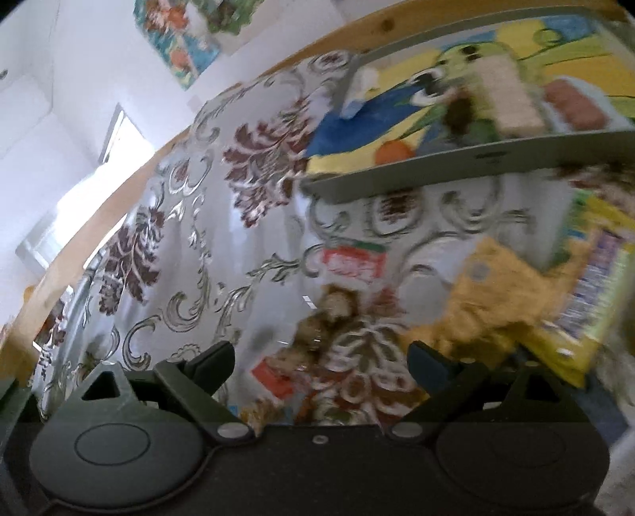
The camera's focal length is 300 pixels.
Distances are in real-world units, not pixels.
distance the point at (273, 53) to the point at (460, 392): 648 millimeters
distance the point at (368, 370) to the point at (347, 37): 451 millimeters
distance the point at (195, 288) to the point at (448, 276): 264 millimeters
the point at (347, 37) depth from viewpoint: 343 millimeters
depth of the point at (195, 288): 316 millimeters
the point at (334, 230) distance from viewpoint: 264 millimeters
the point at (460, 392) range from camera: 69 millimeters
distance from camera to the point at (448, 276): 177 millimeters
